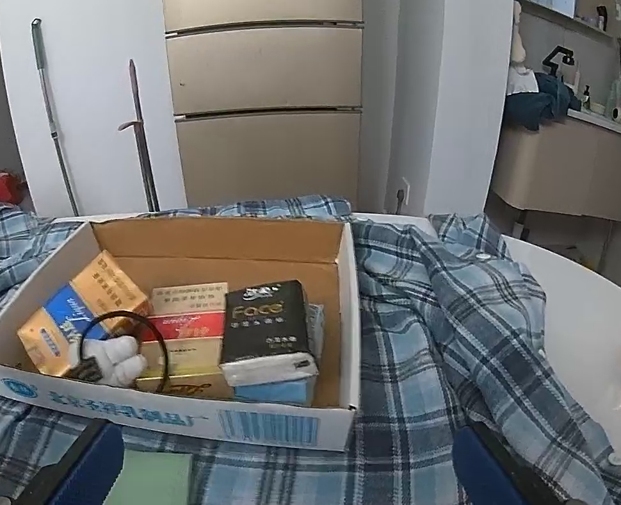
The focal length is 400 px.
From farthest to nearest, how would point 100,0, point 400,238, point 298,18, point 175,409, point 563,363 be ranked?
point 100,0
point 298,18
point 400,238
point 563,363
point 175,409

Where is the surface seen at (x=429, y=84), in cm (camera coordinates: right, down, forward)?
(38.9, -55.9, 117.0)

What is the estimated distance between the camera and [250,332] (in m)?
0.20

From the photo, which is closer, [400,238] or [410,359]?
[410,359]

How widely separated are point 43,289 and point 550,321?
0.42m

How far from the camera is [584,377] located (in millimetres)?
233

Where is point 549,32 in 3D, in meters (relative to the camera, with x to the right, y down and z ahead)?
(1.069, -1.025, 1.321)

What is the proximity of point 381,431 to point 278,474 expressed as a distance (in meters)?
0.06

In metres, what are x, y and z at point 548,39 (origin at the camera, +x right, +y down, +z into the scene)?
(1.067, -0.994, 1.338)

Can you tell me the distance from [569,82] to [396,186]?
3.309 ft

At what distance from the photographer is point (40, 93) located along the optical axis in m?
1.32

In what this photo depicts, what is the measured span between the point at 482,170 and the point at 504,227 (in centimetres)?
67.4

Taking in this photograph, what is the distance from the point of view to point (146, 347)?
0.21 meters

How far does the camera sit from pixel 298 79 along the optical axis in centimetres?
99.3

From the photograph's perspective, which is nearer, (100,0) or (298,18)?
(298,18)

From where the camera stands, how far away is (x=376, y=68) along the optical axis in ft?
4.83

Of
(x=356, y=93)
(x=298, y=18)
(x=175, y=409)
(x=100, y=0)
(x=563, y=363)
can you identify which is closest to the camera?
(x=175, y=409)

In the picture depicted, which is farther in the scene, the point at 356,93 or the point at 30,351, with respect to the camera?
the point at 356,93

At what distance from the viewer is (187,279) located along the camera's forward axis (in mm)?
313

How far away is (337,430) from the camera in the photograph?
0.17 meters

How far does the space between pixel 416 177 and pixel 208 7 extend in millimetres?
889

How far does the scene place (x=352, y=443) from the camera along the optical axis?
7.59 inches

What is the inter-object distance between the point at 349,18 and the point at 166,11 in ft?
1.56
